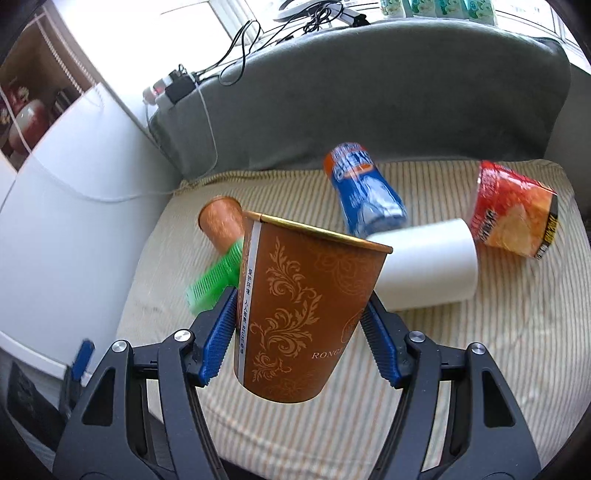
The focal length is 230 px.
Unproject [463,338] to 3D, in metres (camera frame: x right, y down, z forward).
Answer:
(0.157, 0.099, 0.156)

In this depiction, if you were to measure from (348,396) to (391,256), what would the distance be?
13.9cm

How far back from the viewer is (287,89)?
11.66 inches

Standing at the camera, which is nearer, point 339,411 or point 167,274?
point 339,411

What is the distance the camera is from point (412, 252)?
161 millimetres

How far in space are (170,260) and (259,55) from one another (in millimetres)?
394

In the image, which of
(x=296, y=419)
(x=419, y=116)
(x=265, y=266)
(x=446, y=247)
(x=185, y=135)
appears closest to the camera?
(x=265, y=266)

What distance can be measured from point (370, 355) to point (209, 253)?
0.286 m

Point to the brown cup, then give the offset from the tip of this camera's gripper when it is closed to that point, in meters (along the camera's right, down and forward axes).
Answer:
(295, 313), offset (-0.002, -0.009, -0.053)

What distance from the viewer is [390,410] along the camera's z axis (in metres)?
0.148

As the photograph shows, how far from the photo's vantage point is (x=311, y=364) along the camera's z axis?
0.082m

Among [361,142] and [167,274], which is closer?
[361,142]

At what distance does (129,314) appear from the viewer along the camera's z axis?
0.364 meters

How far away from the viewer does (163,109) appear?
373 millimetres

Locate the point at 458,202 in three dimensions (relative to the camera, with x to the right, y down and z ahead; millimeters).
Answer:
(201, -38, 231)

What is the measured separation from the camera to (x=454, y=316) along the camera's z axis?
0.562 feet

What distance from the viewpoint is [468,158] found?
284 mm

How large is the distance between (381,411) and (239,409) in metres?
0.154
